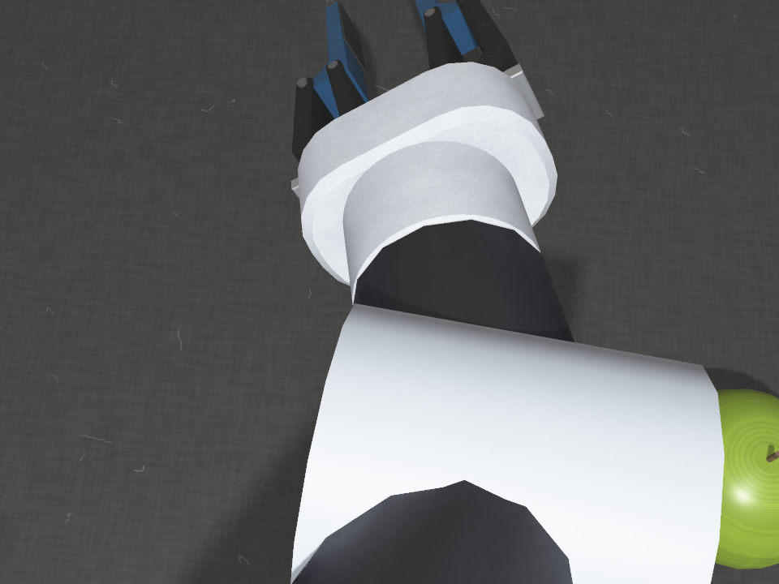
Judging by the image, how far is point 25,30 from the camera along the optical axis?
0.567 m

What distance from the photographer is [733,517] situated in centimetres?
39.2

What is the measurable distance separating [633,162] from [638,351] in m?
0.112

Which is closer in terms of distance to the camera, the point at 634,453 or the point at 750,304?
the point at 634,453

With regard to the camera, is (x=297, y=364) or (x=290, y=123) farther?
(x=290, y=123)

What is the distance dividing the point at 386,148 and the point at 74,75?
32.4 cm

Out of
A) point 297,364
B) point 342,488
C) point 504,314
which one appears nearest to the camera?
point 342,488

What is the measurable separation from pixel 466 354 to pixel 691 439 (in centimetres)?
5.1

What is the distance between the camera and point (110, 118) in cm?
54.3

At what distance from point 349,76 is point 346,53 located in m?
0.015

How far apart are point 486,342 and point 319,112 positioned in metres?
0.195

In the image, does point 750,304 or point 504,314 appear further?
point 750,304

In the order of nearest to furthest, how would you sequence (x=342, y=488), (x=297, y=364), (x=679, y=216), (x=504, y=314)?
(x=342, y=488), (x=504, y=314), (x=297, y=364), (x=679, y=216)

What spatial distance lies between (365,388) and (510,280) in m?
0.064

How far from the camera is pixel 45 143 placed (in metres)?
0.537

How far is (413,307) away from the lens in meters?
0.244

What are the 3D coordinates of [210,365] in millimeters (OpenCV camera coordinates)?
(-92, 38, 486)

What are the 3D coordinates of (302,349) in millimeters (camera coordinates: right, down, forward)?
(-45, 30, 489)

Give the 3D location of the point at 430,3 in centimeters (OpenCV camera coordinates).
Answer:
(1.7, -11.9, 39.1)

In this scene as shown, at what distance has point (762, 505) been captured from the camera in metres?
0.389

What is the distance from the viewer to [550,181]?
314mm

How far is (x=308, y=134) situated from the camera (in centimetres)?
36.6

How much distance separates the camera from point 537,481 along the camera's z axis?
194 mm
